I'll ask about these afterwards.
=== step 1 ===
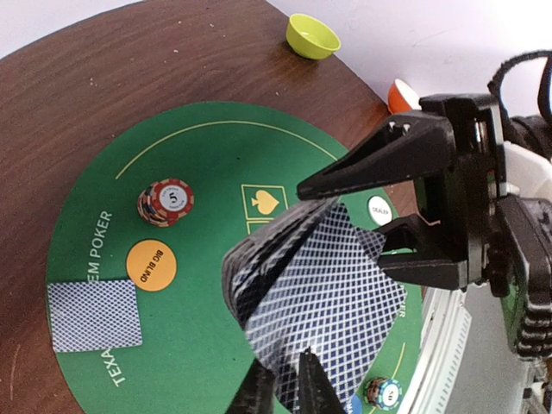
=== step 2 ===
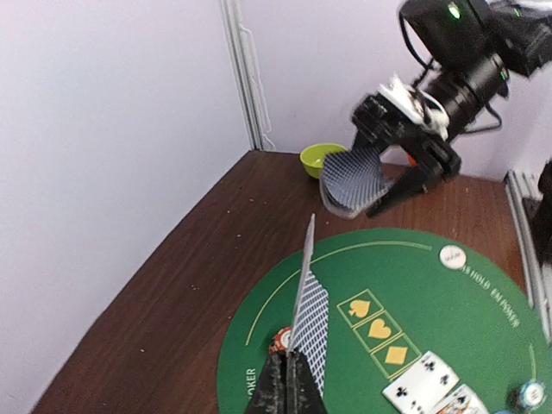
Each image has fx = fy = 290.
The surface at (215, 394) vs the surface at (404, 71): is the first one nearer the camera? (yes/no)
Yes

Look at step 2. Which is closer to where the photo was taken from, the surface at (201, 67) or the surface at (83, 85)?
It's the surface at (83, 85).

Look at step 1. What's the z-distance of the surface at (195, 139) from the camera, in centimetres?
Roughly 32.7cm.

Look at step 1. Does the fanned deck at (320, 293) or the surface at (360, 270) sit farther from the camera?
The surface at (360, 270), by depth.

